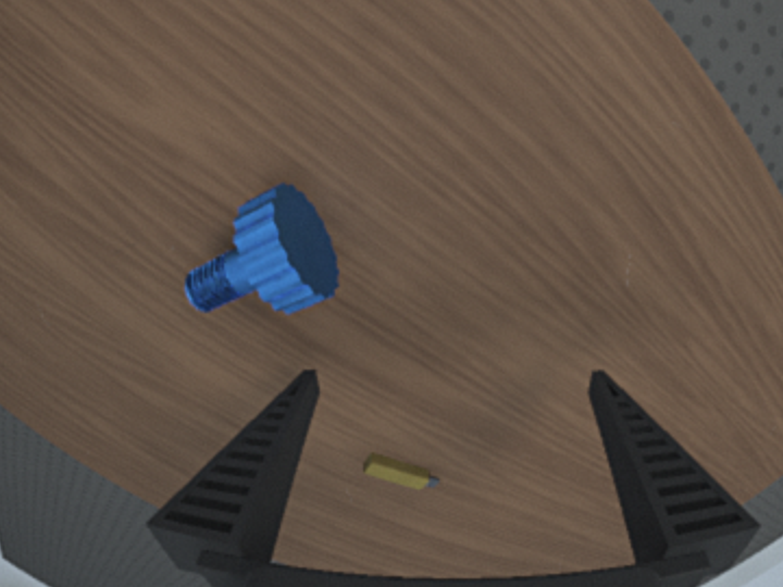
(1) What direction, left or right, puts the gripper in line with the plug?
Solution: left
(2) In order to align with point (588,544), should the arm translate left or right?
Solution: right
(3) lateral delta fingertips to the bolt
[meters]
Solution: 0.05 m to the left
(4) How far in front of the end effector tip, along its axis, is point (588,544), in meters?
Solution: 0.05 m
